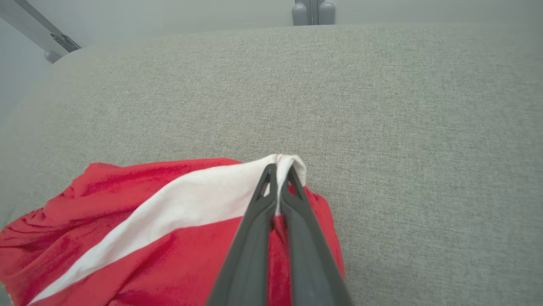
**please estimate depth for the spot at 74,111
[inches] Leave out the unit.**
11.8

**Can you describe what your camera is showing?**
A gripper is pinching the white part of a red and white cloth lying on a grey textured surface.

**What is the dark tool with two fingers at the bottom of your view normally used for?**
Gripping and picking up objects

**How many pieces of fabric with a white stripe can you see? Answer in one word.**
One

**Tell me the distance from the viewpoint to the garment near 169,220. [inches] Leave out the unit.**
5.4

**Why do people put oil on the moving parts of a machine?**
Oil reduces friction so the parts move smoothly and wear out more slowly.

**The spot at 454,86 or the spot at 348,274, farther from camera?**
spot at 454,86

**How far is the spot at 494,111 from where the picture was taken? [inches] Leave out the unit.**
6.7

